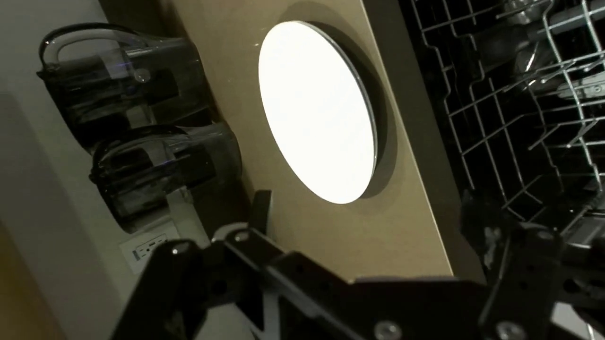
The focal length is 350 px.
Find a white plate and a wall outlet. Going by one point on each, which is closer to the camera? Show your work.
White plate: at (315, 103), depth ≈ 37.3 cm
Wall outlet: at (137, 248), depth ≈ 77.8 cm
Depths: 37.3 < 77.8
Closer: white plate
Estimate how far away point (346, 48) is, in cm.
32.1
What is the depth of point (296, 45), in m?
0.348
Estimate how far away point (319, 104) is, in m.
0.369
